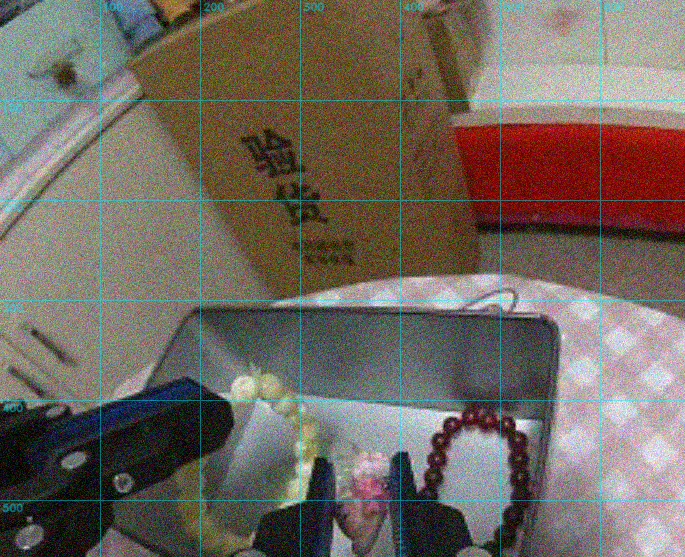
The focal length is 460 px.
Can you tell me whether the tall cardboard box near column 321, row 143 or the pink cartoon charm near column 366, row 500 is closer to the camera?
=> pink cartoon charm
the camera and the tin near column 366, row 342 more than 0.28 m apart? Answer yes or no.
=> no
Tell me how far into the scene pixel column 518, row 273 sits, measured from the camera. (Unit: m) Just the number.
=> 1.159
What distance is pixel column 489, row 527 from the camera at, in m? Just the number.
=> 0.144
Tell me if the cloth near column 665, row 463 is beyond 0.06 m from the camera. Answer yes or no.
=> yes
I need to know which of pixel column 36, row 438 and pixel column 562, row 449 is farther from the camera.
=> pixel column 562, row 449
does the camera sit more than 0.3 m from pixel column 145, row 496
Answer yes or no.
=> no
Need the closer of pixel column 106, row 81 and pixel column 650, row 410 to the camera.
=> pixel column 650, row 410
